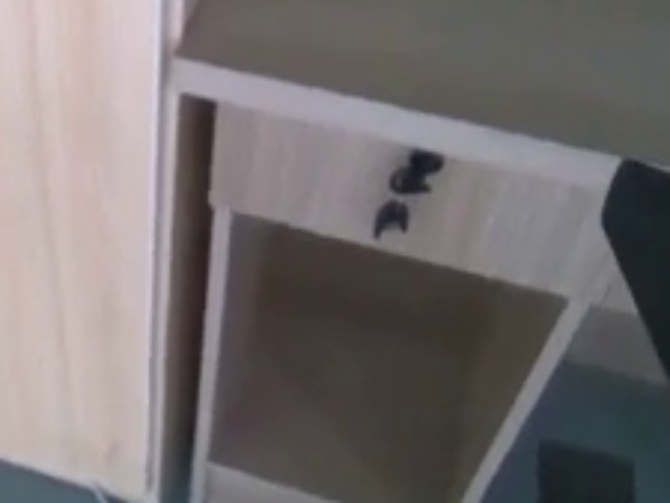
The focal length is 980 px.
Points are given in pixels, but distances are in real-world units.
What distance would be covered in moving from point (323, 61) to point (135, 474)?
51.3 cm

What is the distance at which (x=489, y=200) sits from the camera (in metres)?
0.630

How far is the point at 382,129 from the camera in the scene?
58.8 centimetres

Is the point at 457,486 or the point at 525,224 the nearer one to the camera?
the point at 525,224

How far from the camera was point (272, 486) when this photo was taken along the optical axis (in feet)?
3.202

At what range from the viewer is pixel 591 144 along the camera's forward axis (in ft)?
1.919

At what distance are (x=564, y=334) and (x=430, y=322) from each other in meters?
0.394

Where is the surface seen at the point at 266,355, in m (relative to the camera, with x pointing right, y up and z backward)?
(-0.077, -0.113, -1.057)

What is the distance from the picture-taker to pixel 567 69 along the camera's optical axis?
24.61 inches

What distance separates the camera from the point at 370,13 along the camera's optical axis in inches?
24.95

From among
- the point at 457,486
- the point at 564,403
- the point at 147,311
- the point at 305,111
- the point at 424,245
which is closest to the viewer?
the point at 305,111

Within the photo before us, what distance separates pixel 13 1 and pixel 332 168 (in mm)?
224

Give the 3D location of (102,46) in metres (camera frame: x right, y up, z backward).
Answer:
(-0.141, 0.125, -0.579)

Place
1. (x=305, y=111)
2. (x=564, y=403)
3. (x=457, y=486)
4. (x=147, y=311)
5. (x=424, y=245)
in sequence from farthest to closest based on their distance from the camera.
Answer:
(x=564, y=403) > (x=457, y=486) > (x=147, y=311) > (x=424, y=245) > (x=305, y=111)

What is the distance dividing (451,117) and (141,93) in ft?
0.612

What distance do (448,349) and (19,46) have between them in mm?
645

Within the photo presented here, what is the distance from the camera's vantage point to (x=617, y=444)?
3.861 ft

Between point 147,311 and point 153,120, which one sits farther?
point 147,311

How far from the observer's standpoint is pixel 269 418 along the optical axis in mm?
1014

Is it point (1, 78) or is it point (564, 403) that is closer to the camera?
point (1, 78)

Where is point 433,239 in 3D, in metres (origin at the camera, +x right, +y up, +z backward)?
(0.060, 0.007, -0.660)

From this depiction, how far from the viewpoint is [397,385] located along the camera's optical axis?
1.062 m

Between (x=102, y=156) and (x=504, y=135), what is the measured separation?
10.09 inches
